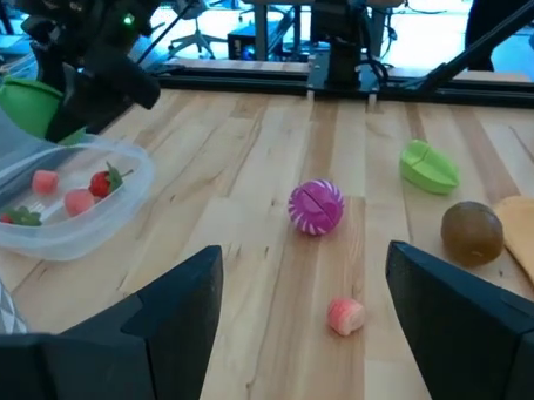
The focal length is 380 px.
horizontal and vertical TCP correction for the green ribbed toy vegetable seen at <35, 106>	Left: 8.7 inches and up: 0.5 inches
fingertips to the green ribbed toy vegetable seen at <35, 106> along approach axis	10.0 inches
